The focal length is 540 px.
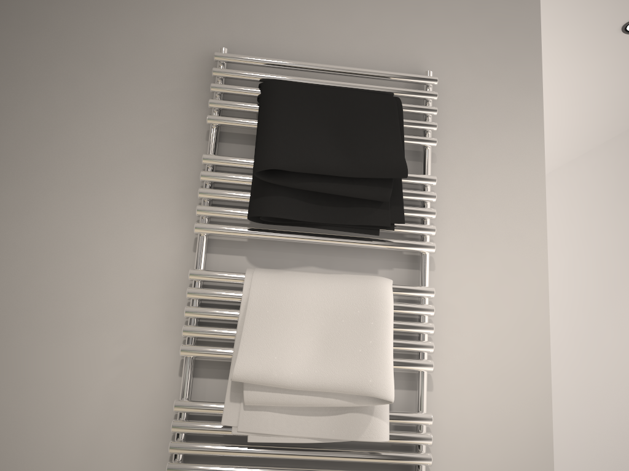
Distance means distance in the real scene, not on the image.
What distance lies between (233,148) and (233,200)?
0.41 ft

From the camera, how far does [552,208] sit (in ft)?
11.9

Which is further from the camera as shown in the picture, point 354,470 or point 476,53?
point 476,53

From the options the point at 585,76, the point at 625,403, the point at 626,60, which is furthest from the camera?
the point at 625,403

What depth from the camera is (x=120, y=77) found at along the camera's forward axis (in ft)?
3.69

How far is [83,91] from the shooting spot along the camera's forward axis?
111 centimetres

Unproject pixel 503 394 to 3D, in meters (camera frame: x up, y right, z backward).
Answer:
(-0.35, 0.37, -1.07)

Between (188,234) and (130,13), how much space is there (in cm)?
50

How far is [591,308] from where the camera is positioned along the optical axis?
3.11 m

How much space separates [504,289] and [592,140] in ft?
7.89

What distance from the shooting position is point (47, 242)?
3.41 feet

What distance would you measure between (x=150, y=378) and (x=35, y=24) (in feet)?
2.50

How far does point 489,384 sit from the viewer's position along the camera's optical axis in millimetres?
1075

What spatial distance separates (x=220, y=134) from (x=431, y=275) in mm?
521

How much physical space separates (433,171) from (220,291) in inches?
20.0

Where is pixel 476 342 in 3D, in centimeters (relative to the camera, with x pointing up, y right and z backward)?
(-25, 32, -109)

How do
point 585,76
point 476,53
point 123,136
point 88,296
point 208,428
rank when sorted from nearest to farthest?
point 208,428 → point 88,296 → point 123,136 → point 476,53 → point 585,76

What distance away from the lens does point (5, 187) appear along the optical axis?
3.46 ft

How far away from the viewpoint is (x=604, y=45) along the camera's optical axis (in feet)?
7.09

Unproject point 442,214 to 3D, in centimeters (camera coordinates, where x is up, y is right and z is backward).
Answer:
(1, 27, -114)

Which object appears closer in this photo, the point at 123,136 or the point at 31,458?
the point at 31,458

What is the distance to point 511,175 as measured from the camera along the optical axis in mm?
1173

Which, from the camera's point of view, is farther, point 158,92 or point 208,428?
point 158,92
